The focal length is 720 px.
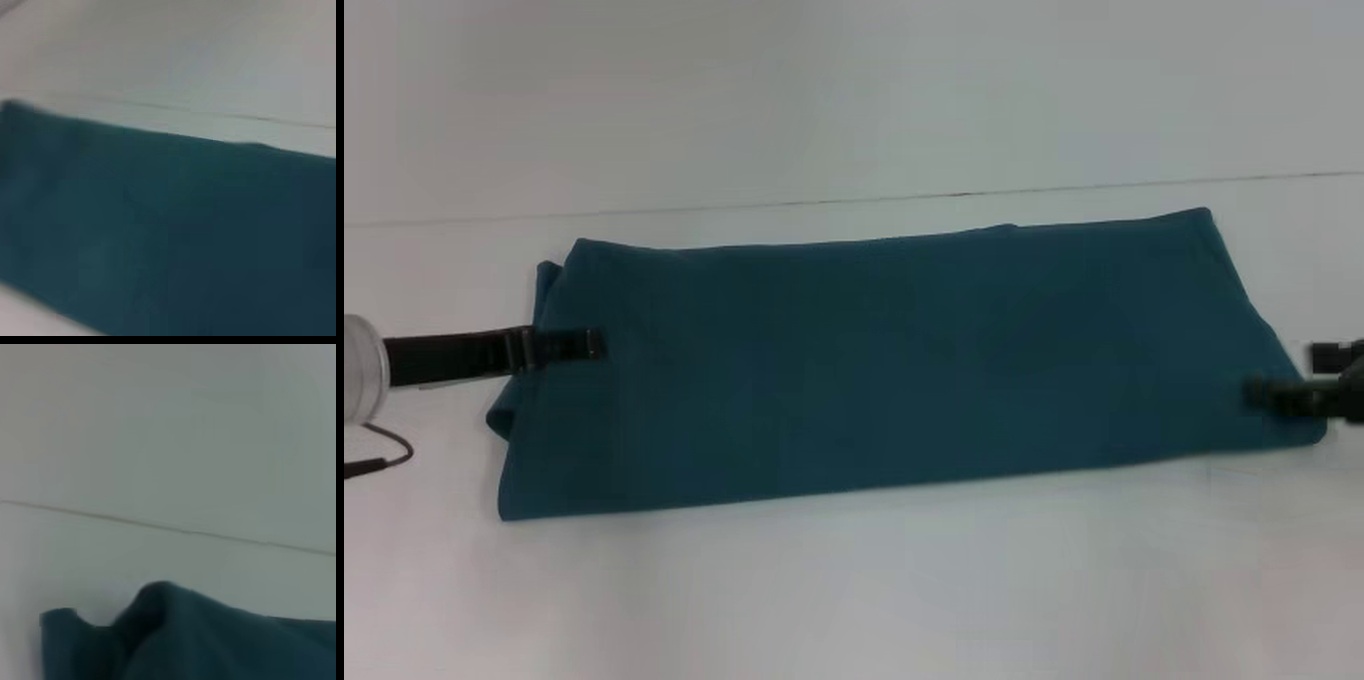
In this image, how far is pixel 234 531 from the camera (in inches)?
15.31

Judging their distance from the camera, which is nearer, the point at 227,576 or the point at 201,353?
the point at 227,576

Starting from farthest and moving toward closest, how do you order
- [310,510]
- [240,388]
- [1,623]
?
[240,388], [310,510], [1,623]

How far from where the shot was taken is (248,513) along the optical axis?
0.407m

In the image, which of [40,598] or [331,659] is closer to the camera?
[40,598]

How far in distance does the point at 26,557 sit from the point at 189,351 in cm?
26.0

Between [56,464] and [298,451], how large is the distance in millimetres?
190

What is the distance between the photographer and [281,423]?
50.5cm

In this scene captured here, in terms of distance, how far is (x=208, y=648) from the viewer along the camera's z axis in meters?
0.269

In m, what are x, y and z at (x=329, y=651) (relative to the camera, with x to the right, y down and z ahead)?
(0.077, 0.067, 0.343)

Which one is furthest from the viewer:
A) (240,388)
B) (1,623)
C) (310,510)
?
(240,388)

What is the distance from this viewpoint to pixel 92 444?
0.388m

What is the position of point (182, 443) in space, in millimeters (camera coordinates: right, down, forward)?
(8, -41, 429)

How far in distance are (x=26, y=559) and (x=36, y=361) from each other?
15.6 cm

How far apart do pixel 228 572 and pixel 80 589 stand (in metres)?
0.087

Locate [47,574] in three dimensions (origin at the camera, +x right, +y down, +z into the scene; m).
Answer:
(-0.051, 0.027, 0.306)

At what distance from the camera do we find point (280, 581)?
37.6cm

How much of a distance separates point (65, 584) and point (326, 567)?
16.4cm

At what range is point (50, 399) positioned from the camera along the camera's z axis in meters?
0.400

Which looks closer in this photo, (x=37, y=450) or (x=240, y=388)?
(x=37, y=450)

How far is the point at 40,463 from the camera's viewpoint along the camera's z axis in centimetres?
35.7

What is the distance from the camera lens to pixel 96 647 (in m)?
0.270

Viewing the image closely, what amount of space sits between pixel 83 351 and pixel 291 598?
0.660 ft
